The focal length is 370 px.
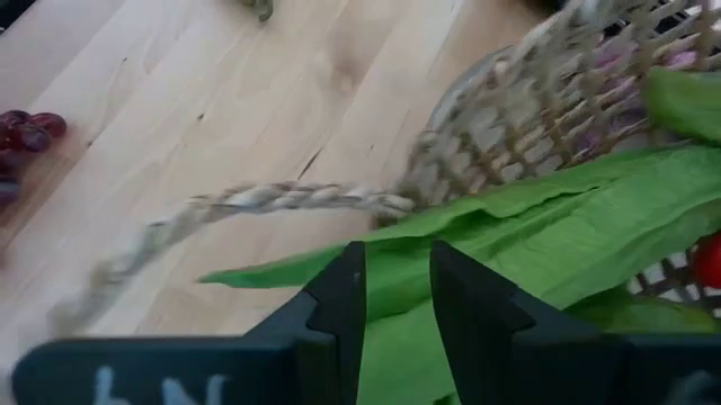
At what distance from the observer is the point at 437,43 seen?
0.322 meters

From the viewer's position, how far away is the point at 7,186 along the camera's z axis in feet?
0.697

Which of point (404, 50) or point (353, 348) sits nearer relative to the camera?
point (353, 348)

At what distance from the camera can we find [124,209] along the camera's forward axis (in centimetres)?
23.4

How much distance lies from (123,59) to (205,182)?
108mm

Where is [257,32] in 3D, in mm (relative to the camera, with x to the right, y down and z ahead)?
(-79, -135, 284)

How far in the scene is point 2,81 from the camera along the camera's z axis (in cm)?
23.3

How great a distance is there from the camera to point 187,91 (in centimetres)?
26.0

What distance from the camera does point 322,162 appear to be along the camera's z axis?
0.273 meters

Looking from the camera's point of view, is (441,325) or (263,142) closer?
(441,325)

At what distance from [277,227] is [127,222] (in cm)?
9.6

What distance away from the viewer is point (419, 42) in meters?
0.318

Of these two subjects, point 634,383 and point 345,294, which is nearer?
point 634,383

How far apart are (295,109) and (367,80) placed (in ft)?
0.219

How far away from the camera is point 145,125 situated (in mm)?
249

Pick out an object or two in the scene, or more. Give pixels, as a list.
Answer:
- green leafy stalk (541, 243)

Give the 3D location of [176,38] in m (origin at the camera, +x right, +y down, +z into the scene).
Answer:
(-0.135, -0.122, 0.267)

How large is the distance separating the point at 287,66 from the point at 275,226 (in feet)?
0.418
